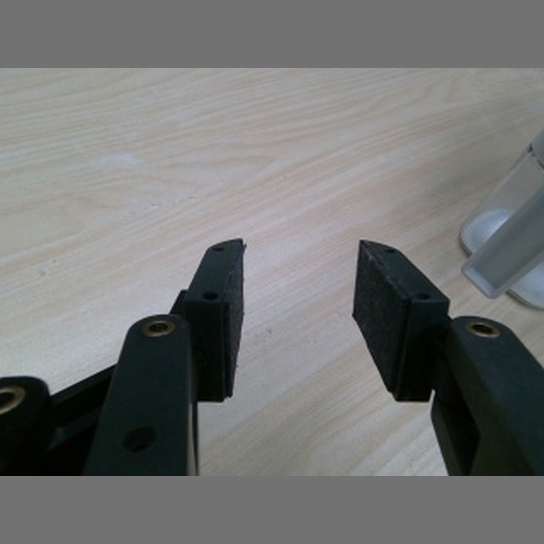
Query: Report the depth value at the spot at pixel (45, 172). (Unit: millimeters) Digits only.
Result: 206
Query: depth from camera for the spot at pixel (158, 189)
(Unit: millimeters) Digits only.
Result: 213
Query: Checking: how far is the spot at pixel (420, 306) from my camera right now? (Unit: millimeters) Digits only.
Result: 79
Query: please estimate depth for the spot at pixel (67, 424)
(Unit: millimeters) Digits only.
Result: 65
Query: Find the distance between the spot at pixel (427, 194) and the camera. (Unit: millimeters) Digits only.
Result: 252
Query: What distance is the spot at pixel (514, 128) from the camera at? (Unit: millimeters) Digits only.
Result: 333
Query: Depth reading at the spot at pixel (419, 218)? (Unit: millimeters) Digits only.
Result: 236
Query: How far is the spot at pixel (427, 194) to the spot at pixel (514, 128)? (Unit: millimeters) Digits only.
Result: 161
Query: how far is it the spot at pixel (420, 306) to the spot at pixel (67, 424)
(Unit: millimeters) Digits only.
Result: 72
